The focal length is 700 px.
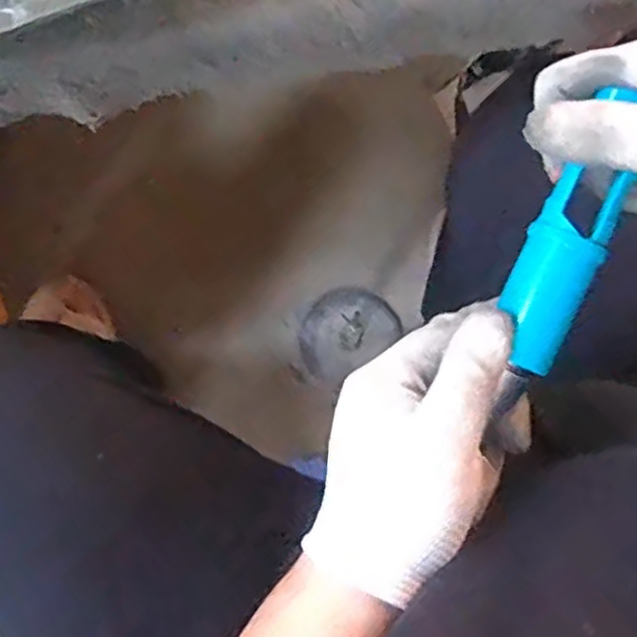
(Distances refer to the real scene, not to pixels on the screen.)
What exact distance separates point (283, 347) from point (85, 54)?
65.2 centimetres

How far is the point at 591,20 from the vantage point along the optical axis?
0.373m

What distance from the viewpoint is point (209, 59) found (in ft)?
1.149

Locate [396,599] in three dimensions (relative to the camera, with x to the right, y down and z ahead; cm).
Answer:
(2.9, 10.4, 27.8)

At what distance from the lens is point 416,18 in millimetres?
354

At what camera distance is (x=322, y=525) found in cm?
29.1

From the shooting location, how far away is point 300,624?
0.278 m

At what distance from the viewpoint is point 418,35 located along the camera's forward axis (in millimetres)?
367

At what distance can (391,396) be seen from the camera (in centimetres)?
29.7

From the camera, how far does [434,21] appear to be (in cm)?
35.7

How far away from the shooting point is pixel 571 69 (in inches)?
11.22

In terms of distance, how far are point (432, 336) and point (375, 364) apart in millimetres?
28

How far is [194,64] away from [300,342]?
617 millimetres

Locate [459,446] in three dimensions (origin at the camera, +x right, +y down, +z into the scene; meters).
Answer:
(0.054, 0.048, 0.281)

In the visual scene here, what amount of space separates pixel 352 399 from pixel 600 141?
0.143 metres

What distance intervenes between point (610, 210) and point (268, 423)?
661mm

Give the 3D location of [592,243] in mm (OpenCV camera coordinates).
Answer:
(109, -31, 283)
